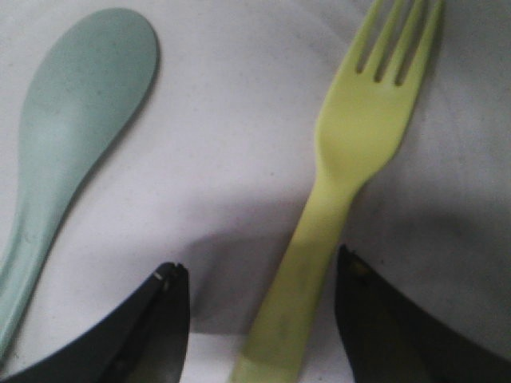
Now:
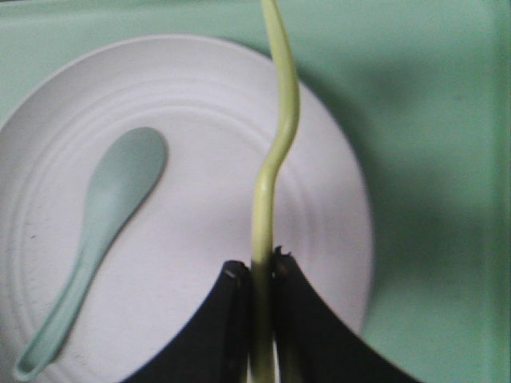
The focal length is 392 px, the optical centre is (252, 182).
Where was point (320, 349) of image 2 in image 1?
on the gripper
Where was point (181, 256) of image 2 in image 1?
[187, 226]
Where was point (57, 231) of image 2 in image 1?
out of view
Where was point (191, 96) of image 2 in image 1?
out of view
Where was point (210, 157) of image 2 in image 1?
[234, 61]
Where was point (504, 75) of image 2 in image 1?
out of view
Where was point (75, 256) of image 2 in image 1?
[13, 224]
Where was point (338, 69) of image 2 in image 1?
out of view
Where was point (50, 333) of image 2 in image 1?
out of view
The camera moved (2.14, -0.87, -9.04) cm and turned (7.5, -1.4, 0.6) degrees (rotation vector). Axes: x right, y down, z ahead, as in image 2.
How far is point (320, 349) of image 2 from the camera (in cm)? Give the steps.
Match in image 1: it moves with the camera, so can't triangulate
Estimated depth ≈ 7.0 cm
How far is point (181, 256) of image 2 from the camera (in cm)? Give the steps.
Match in image 1: (187, 226)
Lens distortion: small
With the camera's turn undone = (187, 226) rotated by (-7.5, 1.4, -0.6) degrees = (196, 279)
Parallax in y = 279 - 256 = 23 px
Pixels from centre = 279 - 182 = 97 px
Depth = (focal length · move down - pixels from centre · move ahead) / parallax = (392 · (-0.87) - 97 · (-9.04)) / 23 = (-341.04 - (-876.88)) / 23 = 535.84 / 23 = 23.3 cm
